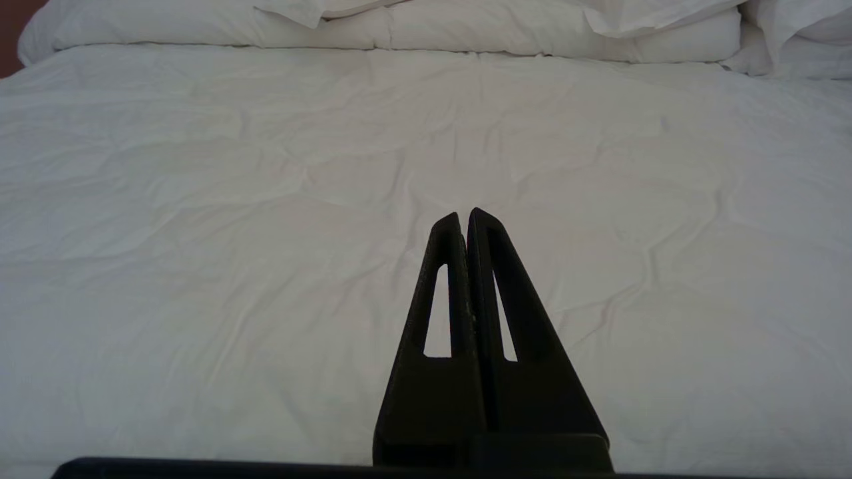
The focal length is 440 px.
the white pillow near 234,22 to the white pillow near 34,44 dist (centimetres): 44
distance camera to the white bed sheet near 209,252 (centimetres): 49
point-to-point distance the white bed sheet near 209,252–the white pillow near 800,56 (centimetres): 129
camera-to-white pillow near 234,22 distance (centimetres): 97
